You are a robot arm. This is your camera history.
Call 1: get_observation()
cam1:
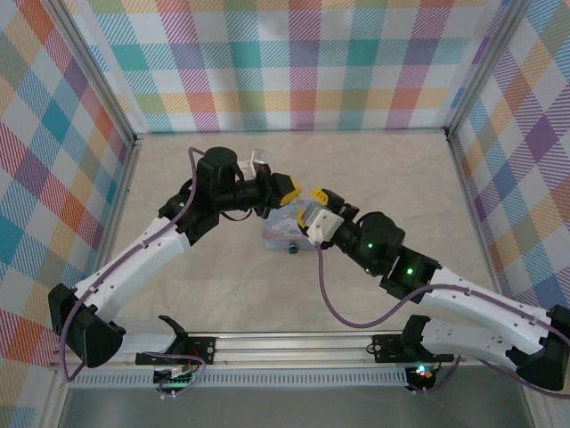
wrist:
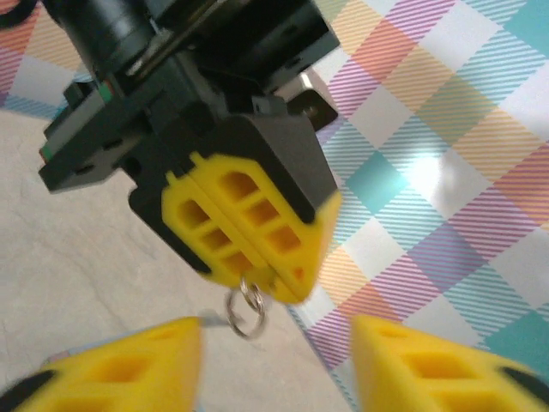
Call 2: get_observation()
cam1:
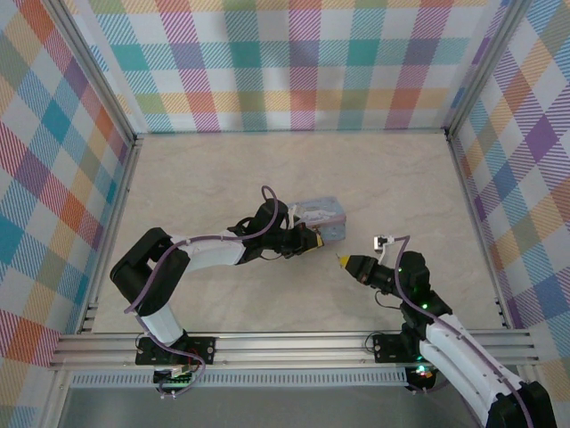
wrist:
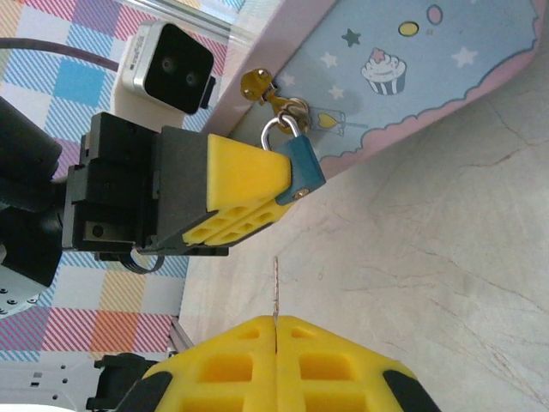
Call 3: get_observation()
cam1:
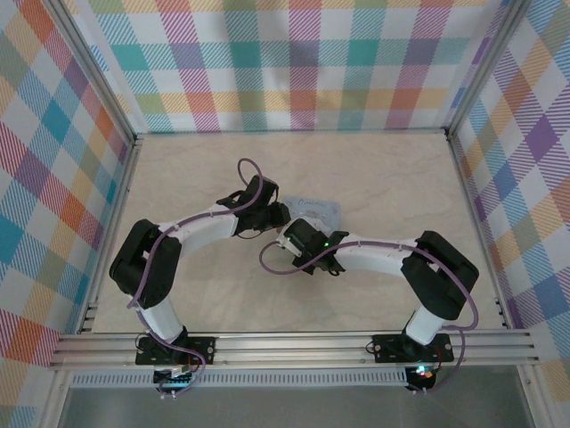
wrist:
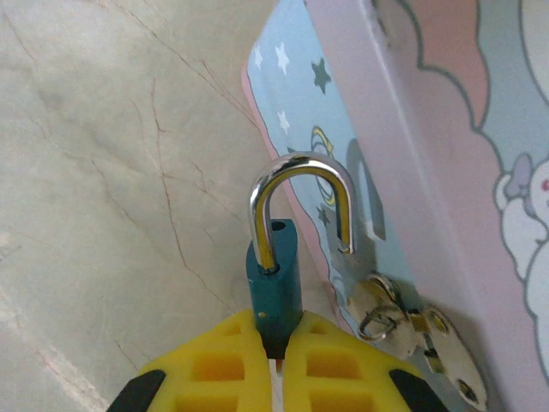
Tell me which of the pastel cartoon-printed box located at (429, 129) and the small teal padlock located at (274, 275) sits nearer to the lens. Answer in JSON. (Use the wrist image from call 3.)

{"estimate": "pastel cartoon-printed box"}

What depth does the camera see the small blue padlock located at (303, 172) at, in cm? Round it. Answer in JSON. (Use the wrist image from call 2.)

{"estimate_cm": 15}

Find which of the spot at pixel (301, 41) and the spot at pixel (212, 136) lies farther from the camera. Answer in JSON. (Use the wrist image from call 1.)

{"estimate": "spot at pixel (301, 41)"}

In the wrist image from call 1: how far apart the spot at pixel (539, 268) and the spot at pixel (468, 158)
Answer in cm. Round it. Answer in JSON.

{"estimate_cm": 20}

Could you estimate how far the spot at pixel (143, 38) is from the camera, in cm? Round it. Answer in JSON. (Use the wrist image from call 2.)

{"estimate_cm": 18}

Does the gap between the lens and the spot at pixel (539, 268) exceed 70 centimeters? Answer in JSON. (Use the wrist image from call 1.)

{"estimate": false}

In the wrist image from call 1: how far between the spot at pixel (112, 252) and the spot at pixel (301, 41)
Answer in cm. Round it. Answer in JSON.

{"estimate_cm": 48}

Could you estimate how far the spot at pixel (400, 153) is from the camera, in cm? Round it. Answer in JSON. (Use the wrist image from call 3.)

{"estimate_cm": 5}

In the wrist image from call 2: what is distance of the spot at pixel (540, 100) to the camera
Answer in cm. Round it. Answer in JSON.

{"estimate_cm": 15}

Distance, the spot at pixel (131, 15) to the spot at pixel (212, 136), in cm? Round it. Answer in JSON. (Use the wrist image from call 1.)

{"estimate_cm": 4}

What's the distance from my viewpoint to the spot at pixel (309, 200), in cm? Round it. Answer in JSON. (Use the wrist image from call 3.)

{"estimate_cm": 10}

